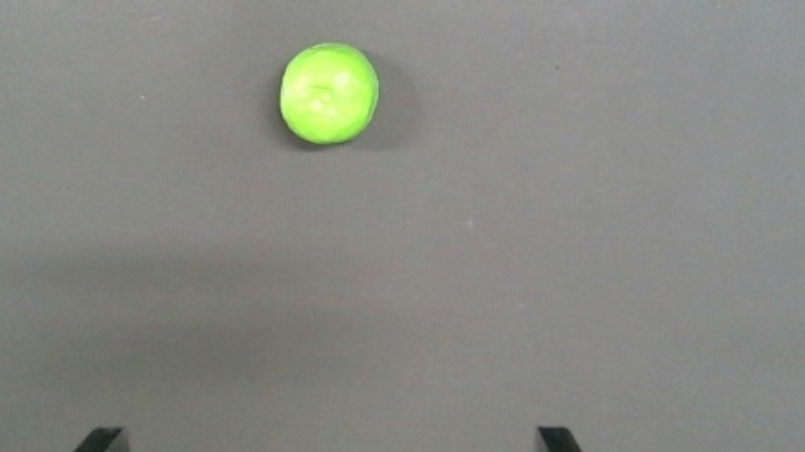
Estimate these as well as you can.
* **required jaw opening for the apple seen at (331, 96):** 7.2cm
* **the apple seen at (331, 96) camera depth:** 47.8cm
